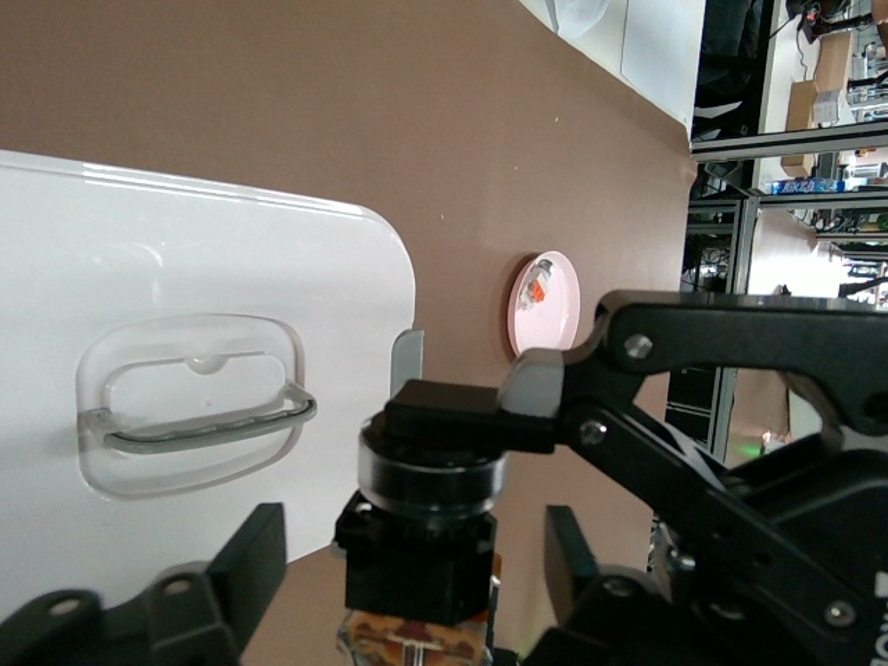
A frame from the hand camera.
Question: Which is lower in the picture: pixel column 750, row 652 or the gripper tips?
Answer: pixel column 750, row 652

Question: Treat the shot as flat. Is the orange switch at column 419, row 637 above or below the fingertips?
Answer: below

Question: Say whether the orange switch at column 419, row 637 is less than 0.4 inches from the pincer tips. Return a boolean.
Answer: false

